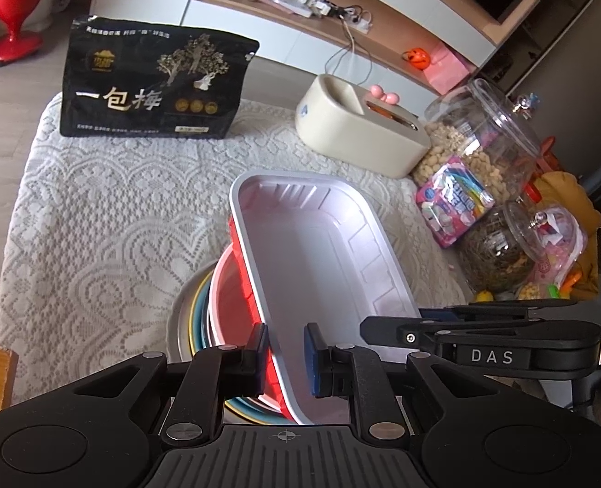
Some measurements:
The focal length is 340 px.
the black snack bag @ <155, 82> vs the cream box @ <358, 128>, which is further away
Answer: The cream box.
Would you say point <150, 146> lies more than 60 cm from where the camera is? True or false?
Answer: False.
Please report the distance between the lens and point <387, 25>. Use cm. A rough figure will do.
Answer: 183 cm.
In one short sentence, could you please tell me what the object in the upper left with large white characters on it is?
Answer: It is a black packaged bag with a picture of a tree on it.
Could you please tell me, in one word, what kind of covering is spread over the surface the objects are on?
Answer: Tablecloth
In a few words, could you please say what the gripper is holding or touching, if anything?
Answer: A white plastic basket or tray
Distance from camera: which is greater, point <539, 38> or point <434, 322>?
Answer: Point <539, 38>.
